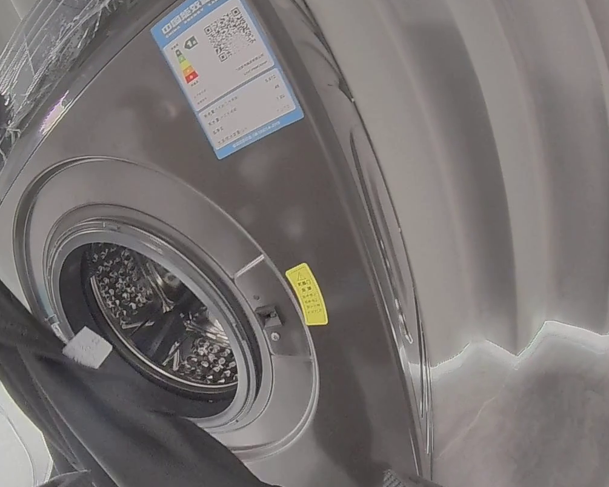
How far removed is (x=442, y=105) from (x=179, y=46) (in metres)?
0.532

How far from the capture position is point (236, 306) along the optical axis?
27.8cm

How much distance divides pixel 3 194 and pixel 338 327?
0.422m

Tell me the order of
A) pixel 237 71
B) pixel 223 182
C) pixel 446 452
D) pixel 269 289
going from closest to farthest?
pixel 237 71
pixel 223 182
pixel 269 289
pixel 446 452

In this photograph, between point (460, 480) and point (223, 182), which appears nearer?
point (223, 182)

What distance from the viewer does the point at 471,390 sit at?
630 millimetres

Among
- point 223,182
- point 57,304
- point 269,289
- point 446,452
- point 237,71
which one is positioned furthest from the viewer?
point 446,452

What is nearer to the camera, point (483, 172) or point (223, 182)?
point (223, 182)

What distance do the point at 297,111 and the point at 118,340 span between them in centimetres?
46.6

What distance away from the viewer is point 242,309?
27.8 cm

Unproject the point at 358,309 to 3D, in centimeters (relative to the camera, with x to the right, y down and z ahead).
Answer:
(4.2, 4.9, 24.0)

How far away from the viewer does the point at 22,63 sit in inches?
8.30

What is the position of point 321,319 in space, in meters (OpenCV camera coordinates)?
(0.015, 0.060, 0.250)

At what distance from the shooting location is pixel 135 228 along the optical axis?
0.271m

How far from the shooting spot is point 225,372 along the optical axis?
490 mm

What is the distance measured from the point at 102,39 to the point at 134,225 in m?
0.164

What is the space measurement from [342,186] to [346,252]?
45 millimetres

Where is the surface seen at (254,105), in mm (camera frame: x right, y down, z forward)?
(-30, -90, 201)

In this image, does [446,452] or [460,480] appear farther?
[446,452]

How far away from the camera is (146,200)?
0.256m

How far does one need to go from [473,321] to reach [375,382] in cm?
57.5

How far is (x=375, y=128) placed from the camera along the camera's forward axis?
56.8 centimetres

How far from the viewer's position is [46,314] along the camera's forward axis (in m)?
0.381
